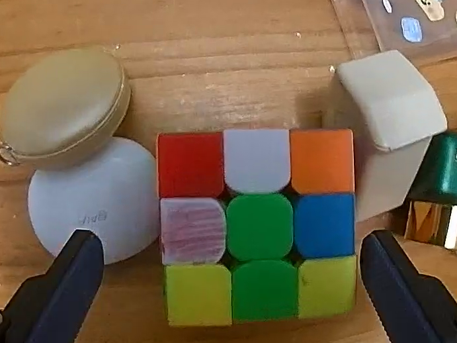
The cream box at (x=389, y=117) doesn't move. Which way, right or left, does the puzzle cube at (x=259, y=225) need to travel in the image to reach it?
A) right
B) left
A) right
State whether the cream box at (x=389, y=117) lies to the right or left of the white pebble-shaped case at (x=88, y=199) as seen in the image.
A) left
B) right
B) right
To get to the cream box at (x=389, y=117) in this view, which way must the tan zip pouch slide, left or right?
A) left
B) right
B) right
